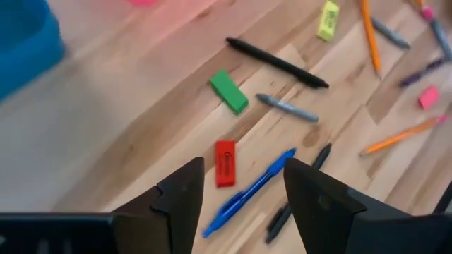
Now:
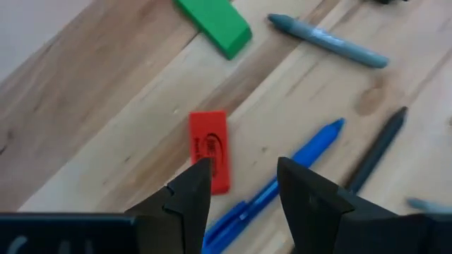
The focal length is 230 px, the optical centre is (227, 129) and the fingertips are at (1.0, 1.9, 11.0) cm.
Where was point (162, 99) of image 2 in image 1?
[203, 133]
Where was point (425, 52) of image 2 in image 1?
[339, 114]
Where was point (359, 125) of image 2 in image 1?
[305, 152]
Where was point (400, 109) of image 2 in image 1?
[328, 144]
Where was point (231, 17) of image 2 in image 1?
[239, 94]
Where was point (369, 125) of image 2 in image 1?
[311, 152]
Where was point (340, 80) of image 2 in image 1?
[293, 127]
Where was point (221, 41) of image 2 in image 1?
[233, 105]
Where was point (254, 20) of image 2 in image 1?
[249, 96]
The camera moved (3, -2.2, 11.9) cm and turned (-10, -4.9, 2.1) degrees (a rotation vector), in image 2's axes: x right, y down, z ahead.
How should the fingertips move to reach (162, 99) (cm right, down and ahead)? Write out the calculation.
Match in image 1: (203, 133)
Lens distortion: small
With the camera's turn undone = (203, 133) rotated by (10, 4.9, -2.1) degrees = (222, 93)
Shift in x = 222 − 162 = 60 px
Pixels from centre = 222 − 227 = -5 px
Depth = (focal length × move right − pixels from centre × move ahead) ÷ shift = (230 × 3 − (-5) × 11.9) ÷ 60 = (690 − (-59.5)) ÷ 60 = 749.5 ÷ 60 = 12.5 cm
Right of the camera = (x − centre x) × depth ÷ focal length = (162 − 227) × 12.5 ÷ 230 = -3.5 cm
Down from the camera = (y − centre y) × depth ÷ focal length = (99 − 129) × 12.5 ÷ 230 = -1.6 cm
Offset = (right, down, depth) − fingertips = (-3.5, -1.6, 12.5) − (1.0, 1.9, 11.0) = (-4.5, -3.5, 1.5) cm
If I closed now, would that point be between the fingertips? no
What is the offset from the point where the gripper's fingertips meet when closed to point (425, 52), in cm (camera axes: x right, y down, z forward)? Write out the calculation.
Match in image 1: (339, 114)
Lens distortion: small
With the camera's turn undone = (339, 114) rotated by (10, 4.9, -2.1) degrees = (367, 66)
Shift in x = 367 − 425 = -58 px
Pixels from centre = 367 − 227 = 140 px
Depth = (focal length × move right − pixels from centre × move ahead) ÷ shift = (230 × 3 − 140 × 11.9) ÷ (-58) = (690 − 1666) ÷ (-58) = -976 ÷ (-58) = 16.8 cm
Right of the camera ≈ 14.7 cm
Down from the camera ≈ -5.7 cm
Offset = (right, down, depth) − fingertips = (14.7, -5.7, 16.8) − (1.0, 1.9, 11.0) = (13.7, -7.6, 5.8) cm
If I closed now, would that point be between the fingertips? no
